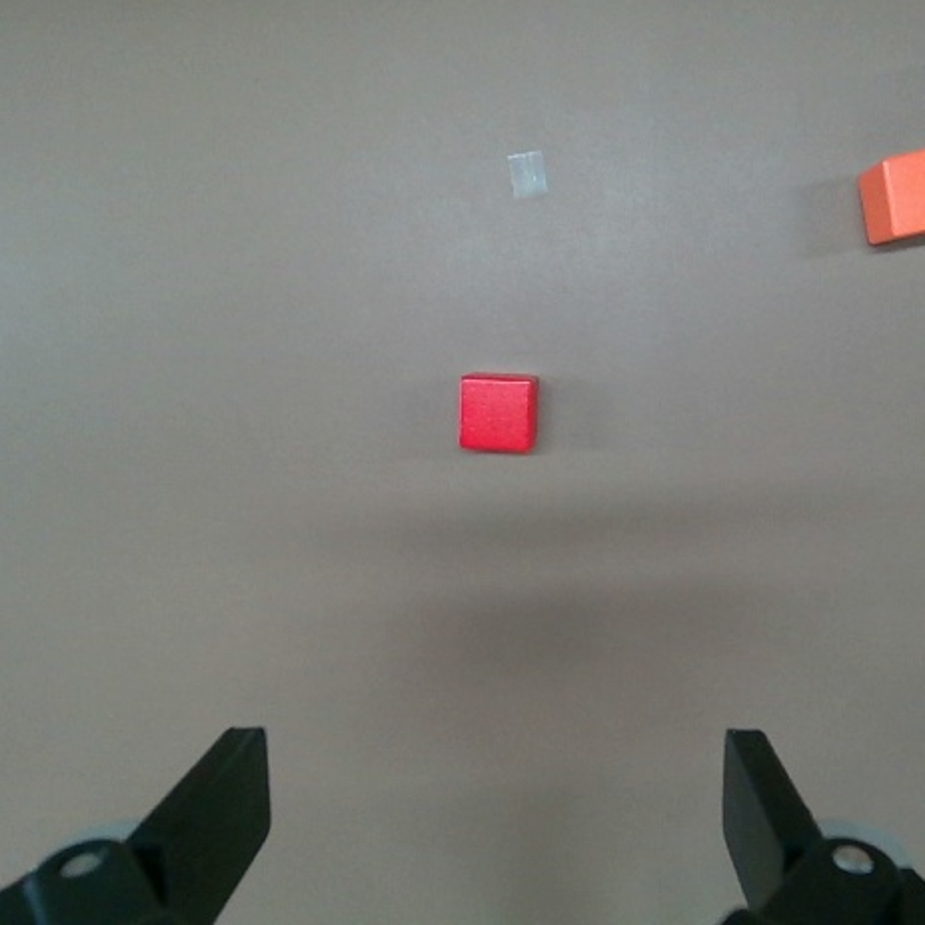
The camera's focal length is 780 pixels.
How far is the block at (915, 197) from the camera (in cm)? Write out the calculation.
Real span ≈ 5.0 cm
Edge pixels: (907, 154), (923, 233)
Apparent span = √((923 - 907)² + (233 - 154)²) = 81 px
Distance = focal length × real span / apparent span = 780 × 5.0 / 81 = 48.1 cm
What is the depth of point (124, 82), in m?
0.549
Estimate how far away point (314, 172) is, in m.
0.551
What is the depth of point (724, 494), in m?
0.568
